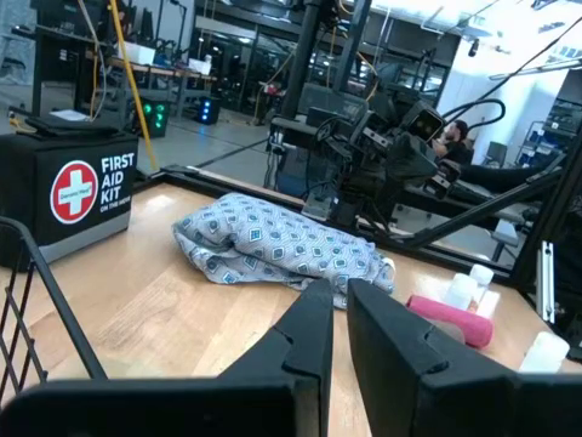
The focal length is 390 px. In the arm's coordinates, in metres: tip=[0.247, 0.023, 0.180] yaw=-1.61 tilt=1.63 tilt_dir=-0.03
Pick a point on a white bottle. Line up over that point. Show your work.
White bottle: pixel (549, 347)
Going straight down, the gripper lands: below the image
Offset right in the image ≈ 0.307 m
Offset up in the image ≈ 0.276 m
Image right, in the arm's axes = (cos(yaw), sin(yaw)) = (cos(-1.61), sin(-1.61)) = (-0.039, -0.999)
Image up, in the arm's axes = (-sin(yaw), cos(yaw)) = (0.999, -0.039)
Move = offset right × image right + offset up × image up = 0.307 × (-0.039, -0.999) + 0.276 × (0.999, -0.039) = (0.264, -0.317) m
Goal = tip + move = (0.247, 0.023) + (0.264, -0.317) = (0.511, -0.294) m
Distance to move = √(0.264² + (-0.317)²) = 0.413 m
Already lined up (within 0.02 m)? 0.413 ≥ 0.02, so no
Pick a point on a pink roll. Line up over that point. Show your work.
Pink roll: pixel (474, 325)
Going straight down, the gripper lands: below the image
Offset right in the image ≈ 0.249 m
Offset up in the image ≈ 0.330 m
Image right, in the arm's axes = (cos(yaw), sin(yaw)) = (cos(-1.61), sin(-1.61)) = (-0.039, -0.999)
Image up, in the arm's axes = (-sin(yaw), cos(yaw)) = (0.999, -0.039)
Move = offset right × image right + offset up × image up = 0.249 × (-0.039, -0.999) + 0.330 × (0.999, -0.039) = (0.320, -0.262) m
Goal = tip + move = (0.247, 0.023) + (0.320, -0.262) = (0.567, -0.239) m
Distance to move = √(0.320² + (-0.262)²) = 0.414 m
Already lined up (within 0.02 m)? 0.414 ≥ 0.02, so no
